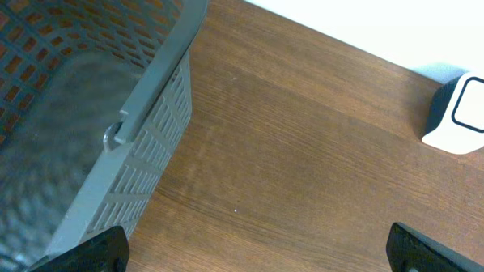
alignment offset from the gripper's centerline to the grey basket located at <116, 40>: 23.3 centimetres left / 4.0 centimetres up.
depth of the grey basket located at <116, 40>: 42.1 centimetres.
